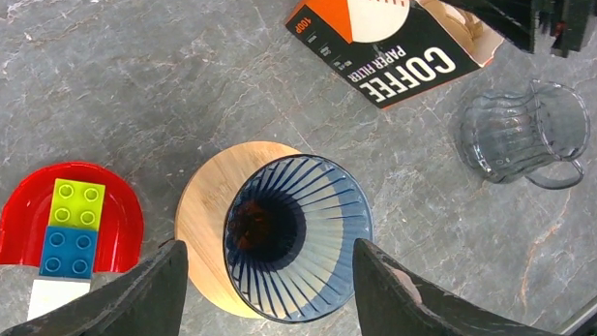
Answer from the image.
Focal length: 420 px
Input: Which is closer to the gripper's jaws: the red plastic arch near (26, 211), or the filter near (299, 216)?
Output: The filter
